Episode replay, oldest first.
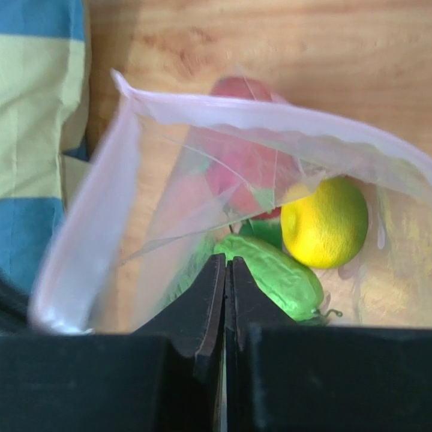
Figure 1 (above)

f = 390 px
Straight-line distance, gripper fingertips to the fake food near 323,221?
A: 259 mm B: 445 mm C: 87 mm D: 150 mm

D: 150 mm

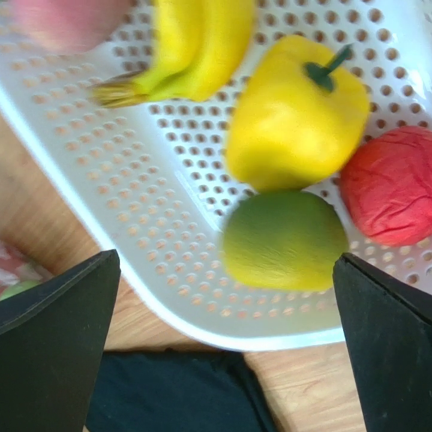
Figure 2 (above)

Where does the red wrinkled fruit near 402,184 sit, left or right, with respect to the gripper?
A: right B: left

A: right

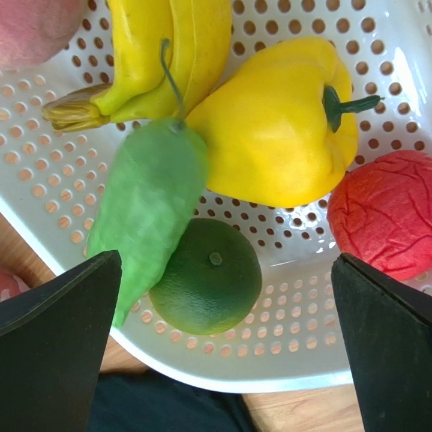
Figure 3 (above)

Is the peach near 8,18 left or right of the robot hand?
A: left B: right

A: left

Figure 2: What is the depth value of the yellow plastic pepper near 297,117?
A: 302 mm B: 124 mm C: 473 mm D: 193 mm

D: 193 mm

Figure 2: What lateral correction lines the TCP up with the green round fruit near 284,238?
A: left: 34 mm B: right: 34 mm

B: right: 34 mm

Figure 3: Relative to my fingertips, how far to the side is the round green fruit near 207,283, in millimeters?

left: 8 mm

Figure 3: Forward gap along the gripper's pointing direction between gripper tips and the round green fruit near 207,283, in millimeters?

18 mm

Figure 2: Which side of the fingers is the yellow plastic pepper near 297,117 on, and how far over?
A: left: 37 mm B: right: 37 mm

B: right: 37 mm

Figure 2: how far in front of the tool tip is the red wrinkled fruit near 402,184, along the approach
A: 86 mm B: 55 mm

B: 55 mm

